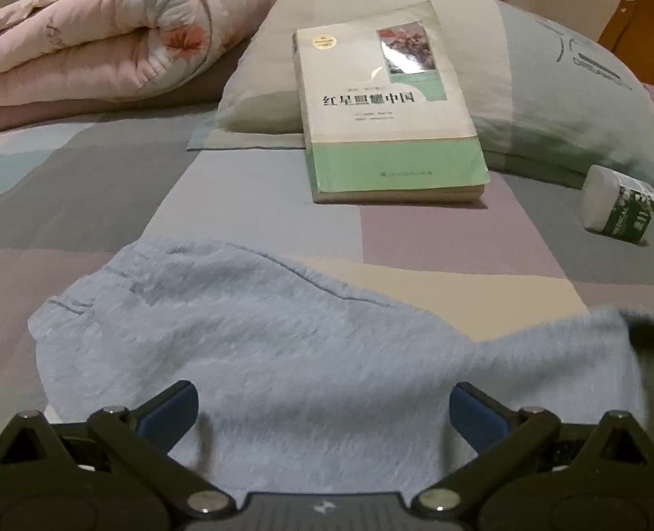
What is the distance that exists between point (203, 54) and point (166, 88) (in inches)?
3.13

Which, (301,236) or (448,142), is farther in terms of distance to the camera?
(448,142)

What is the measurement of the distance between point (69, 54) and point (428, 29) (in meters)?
0.55

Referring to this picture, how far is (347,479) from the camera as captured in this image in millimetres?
146

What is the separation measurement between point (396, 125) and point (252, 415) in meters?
0.30

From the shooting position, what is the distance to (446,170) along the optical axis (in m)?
0.35

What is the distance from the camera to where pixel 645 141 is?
370 mm

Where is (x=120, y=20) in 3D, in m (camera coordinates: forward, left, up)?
(0.431, 0.292, 0.359)

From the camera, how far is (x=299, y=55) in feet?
1.29

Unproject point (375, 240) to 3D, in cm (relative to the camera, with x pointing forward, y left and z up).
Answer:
(30.0, -3.7, 1.9)

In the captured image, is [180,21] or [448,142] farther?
[180,21]

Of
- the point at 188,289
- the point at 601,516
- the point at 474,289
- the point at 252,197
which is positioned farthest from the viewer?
the point at 252,197

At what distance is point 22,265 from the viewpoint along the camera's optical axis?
0.825 feet

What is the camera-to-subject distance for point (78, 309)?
19.4cm

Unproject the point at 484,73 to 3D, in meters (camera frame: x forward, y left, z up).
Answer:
(0.388, -0.179, 0.222)

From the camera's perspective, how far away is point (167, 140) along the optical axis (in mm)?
449

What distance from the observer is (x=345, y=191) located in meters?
0.34

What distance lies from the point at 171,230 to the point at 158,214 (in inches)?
1.25

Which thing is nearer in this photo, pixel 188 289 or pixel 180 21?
pixel 188 289

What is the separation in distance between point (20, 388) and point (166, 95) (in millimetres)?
511

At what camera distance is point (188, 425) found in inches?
4.93

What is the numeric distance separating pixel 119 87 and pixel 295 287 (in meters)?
0.50

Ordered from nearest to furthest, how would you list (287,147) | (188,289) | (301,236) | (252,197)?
1. (188,289)
2. (301,236)
3. (252,197)
4. (287,147)
